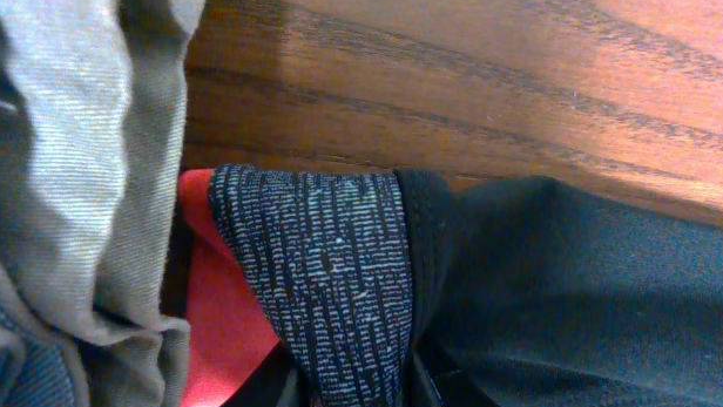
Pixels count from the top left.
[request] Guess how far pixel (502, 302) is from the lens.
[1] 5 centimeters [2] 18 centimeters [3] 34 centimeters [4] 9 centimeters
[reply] [4] 9 centimeters
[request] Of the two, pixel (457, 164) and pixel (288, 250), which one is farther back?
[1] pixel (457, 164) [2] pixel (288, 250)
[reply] [1] pixel (457, 164)
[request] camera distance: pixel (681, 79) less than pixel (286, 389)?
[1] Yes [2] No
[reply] [2] No
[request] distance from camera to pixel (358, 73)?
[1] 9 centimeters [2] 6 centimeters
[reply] [1] 9 centimeters
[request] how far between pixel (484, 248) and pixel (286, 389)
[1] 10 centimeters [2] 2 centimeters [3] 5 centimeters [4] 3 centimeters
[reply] [3] 5 centimeters
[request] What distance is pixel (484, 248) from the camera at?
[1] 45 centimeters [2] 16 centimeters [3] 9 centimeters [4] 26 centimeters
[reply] [3] 9 centimeters
